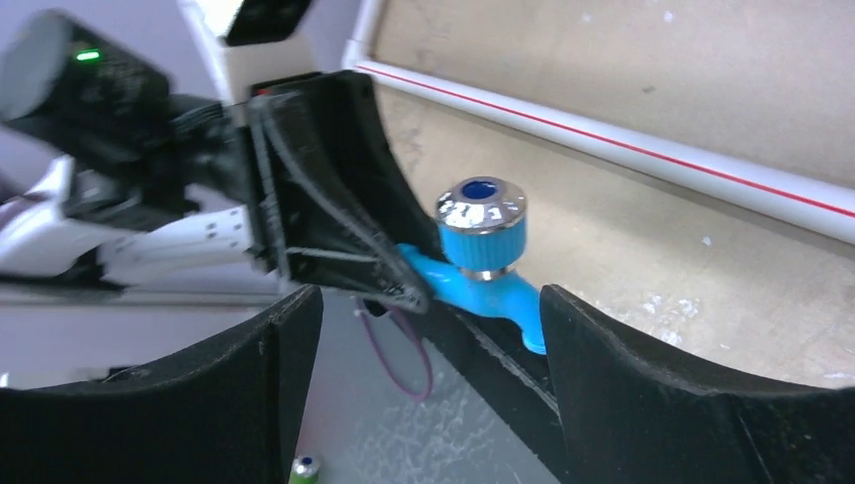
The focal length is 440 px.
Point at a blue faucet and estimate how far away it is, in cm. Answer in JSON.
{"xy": [476, 282], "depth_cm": 20.2}
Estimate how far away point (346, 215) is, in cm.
20.7
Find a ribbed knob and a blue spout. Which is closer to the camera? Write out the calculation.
Ribbed knob: pixel (482, 206), depth: about 17.4 cm
Blue spout: pixel (503, 297), depth: about 20.1 cm
Comparison: 17.4 < 20.1
Answer: ribbed knob
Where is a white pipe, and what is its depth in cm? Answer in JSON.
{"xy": [800, 201], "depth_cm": 22.6}
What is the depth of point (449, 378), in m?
0.446
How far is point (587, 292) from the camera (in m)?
0.344
